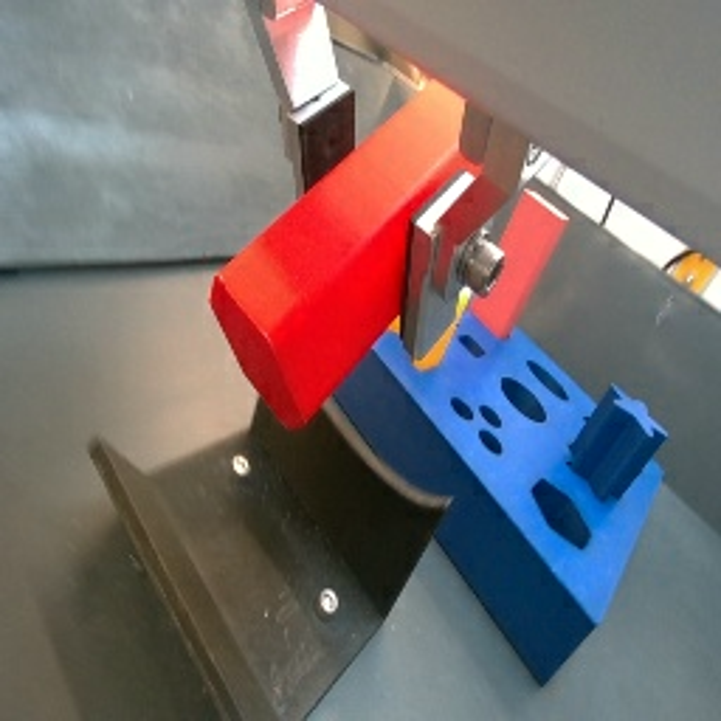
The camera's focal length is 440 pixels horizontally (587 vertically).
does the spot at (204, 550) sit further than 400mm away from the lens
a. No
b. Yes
a
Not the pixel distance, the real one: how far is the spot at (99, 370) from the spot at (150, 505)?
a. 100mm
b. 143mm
a
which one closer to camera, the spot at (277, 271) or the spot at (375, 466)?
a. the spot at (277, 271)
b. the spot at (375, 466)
a
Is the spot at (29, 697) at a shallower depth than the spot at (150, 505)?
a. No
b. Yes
b
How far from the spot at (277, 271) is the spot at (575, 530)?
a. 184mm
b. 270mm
b
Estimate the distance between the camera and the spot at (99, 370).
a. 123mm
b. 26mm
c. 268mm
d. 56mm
c
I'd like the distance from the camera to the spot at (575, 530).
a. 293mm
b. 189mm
a
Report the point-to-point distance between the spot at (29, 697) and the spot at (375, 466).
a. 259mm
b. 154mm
b
